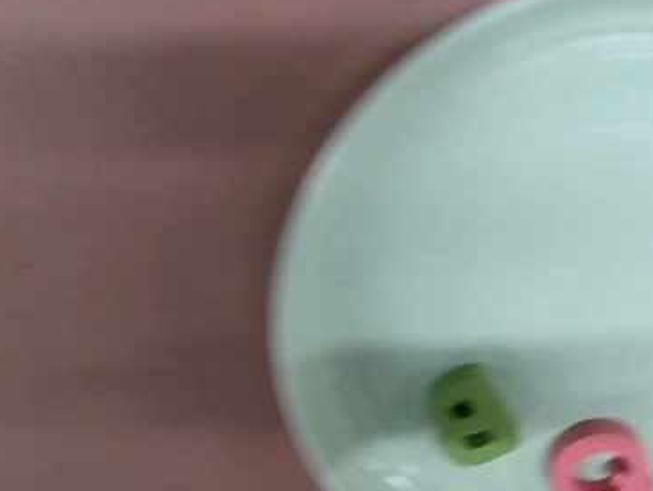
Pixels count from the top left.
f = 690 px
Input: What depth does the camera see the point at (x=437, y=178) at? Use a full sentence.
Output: The camera sees the point at (x=437, y=178) at a depth of 19.5 centimeters.
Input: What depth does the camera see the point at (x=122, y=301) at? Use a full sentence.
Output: The camera sees the point at (x=122, y=301) at a depth of 23.1 centimeters.
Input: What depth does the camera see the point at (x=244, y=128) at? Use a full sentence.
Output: The camera sees the point at (x=244, y=128) at a depth of 20.6 centimeters.
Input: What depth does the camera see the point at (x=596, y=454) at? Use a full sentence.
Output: The camera sees the point at (x=596, y=454) at a depth of 21.1 centimeters.
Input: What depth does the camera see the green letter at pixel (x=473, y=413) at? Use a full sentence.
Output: The camera sees the green letter at pixel (x=473, y=413) at a depth of 21.1 centimeters.
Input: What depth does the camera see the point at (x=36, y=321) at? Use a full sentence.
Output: The camera sees the point at (x=36, y=321) at a depth of 23.8 centimeters.
